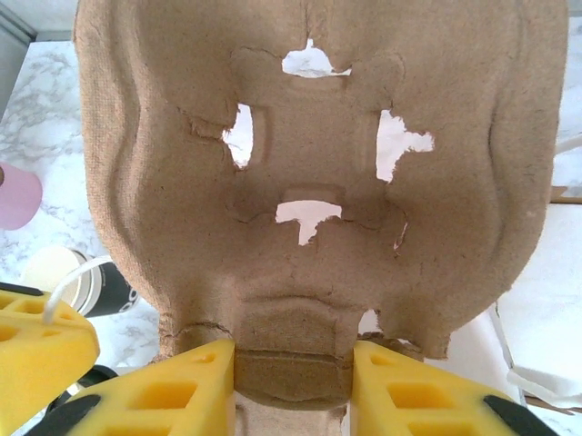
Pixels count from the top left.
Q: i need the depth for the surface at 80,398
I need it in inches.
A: 2.5 inches
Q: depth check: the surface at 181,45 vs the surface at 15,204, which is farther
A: The surface at 15,204
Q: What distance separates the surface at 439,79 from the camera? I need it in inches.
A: 3.2 inches
